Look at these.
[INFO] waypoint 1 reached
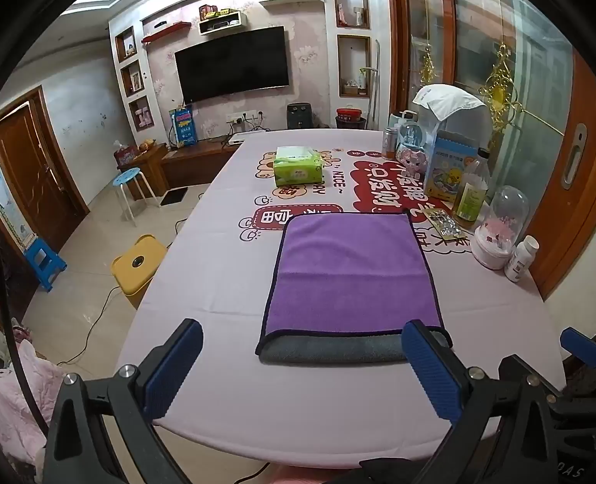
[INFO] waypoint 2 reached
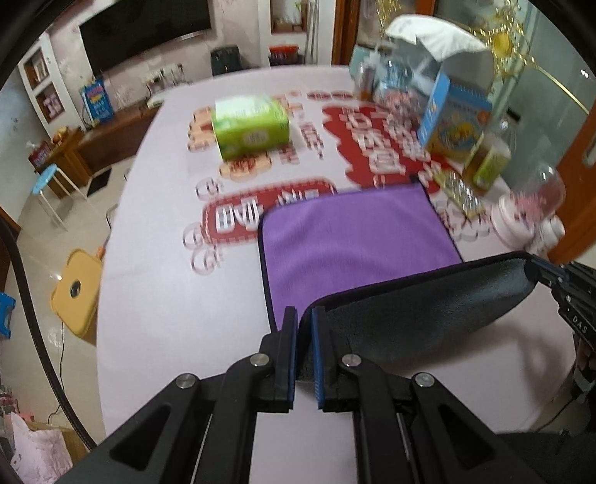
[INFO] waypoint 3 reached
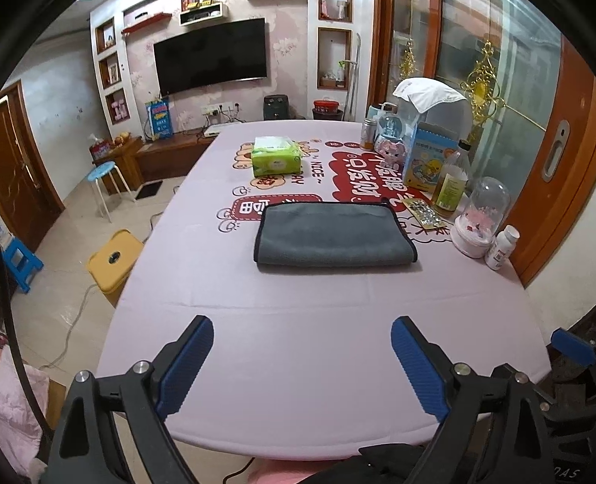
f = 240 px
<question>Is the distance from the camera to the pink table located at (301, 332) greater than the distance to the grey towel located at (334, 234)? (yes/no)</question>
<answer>no</answer>
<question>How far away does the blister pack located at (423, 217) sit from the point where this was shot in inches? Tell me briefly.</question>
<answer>20.4 inches, roughly.</answer>
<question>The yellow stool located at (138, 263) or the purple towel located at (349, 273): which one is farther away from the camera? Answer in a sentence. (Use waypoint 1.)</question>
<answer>That would be the yellow stool.</answer>
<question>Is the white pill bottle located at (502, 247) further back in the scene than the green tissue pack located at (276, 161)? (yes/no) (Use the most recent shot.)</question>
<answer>no</answer>
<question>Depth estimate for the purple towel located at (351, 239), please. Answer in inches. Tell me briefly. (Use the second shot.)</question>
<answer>Looks like 12.6 inches.</answer>
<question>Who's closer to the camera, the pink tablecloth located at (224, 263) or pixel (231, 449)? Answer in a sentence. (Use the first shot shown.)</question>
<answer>That would be pixel (231, 449).</answer>
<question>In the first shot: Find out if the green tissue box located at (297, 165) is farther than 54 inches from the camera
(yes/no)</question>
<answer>no</answer>
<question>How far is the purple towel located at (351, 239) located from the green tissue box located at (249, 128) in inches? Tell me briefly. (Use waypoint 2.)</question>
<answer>Around 10.2 inches.</answer>
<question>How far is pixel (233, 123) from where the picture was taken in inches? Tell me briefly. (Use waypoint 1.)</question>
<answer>Estimated at 86.9 inches.</answer>
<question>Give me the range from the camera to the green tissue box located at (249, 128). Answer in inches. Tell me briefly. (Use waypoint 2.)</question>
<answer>Maybe 14.9 inches.</answer>
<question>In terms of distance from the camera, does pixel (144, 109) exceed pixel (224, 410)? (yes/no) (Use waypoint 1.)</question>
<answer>yes</answer>
